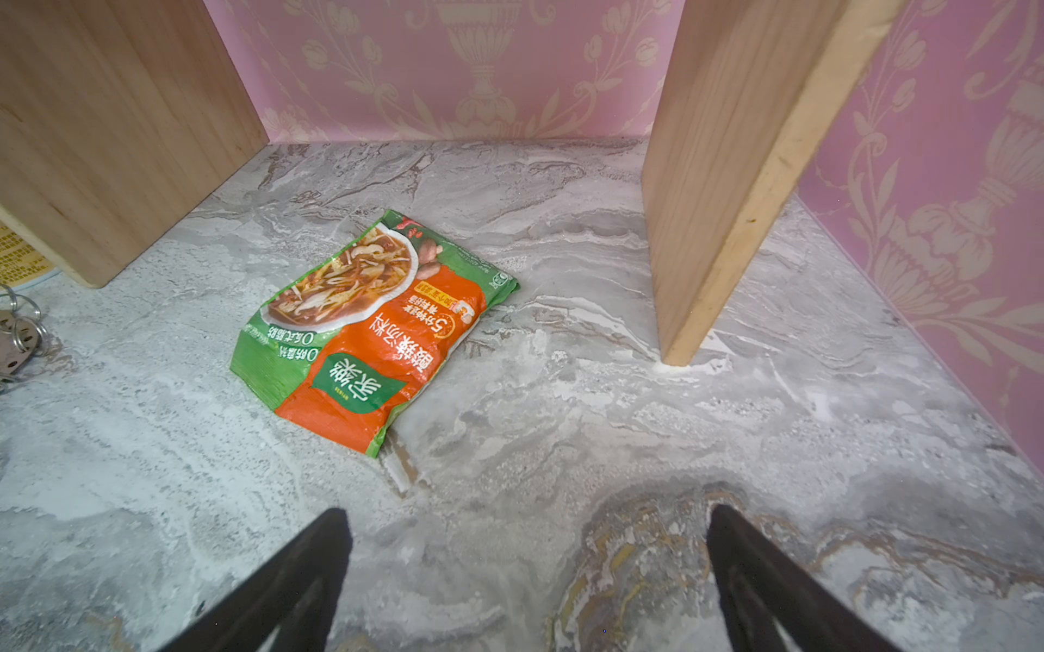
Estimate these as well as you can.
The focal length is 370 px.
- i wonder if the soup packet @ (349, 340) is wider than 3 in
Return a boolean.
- True
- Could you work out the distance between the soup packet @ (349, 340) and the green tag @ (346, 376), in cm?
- 2.2 cm
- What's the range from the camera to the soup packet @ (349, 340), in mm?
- 206 mm
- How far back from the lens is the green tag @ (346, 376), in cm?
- 19.3 cm
